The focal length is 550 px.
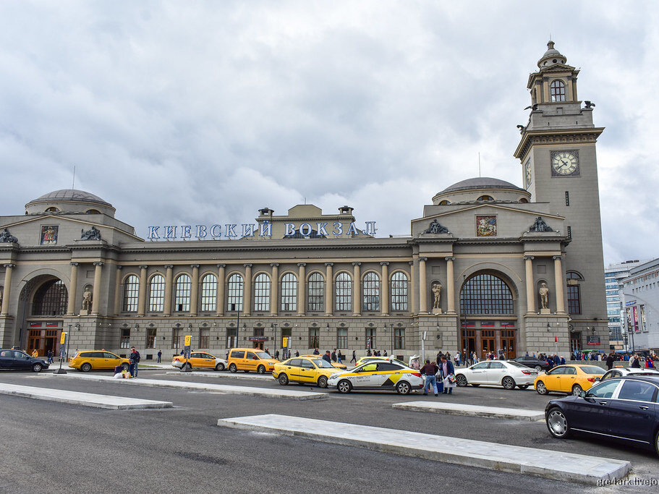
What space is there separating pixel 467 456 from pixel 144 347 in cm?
5600

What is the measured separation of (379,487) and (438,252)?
157 ft

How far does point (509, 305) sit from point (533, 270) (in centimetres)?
479

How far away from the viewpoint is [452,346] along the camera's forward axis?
53.0m

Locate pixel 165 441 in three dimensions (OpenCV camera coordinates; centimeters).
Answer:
(-355, 421, 1201)

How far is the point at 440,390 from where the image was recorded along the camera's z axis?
82.3ft

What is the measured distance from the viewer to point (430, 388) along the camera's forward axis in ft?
85.0

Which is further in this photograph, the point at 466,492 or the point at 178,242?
the point at 178,242

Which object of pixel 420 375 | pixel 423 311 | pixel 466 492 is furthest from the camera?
pixel 423 311

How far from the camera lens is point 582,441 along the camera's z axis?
12.6m

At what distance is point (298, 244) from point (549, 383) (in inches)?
1480

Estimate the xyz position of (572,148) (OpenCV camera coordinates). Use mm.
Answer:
(27020, -10921, 61231)

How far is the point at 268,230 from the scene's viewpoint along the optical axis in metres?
66.1

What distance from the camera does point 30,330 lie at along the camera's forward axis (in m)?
63.7

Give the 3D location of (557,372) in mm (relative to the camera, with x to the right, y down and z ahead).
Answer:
(10646, 5848, 25739)

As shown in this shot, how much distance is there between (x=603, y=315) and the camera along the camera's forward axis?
56.7 metres

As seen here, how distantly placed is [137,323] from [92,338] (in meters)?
4.75

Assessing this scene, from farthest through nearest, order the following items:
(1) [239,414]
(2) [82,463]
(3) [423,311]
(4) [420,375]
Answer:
(3) [423,311] > (4) [420,375] > (1) [239,414] > (2) [82,463]

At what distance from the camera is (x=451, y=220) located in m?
56.3

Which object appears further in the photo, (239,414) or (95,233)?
(95,233)

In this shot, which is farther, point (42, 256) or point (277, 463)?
point (42, 256)

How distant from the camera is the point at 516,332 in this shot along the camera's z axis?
5579 centimetres

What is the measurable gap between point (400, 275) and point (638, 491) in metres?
50.6
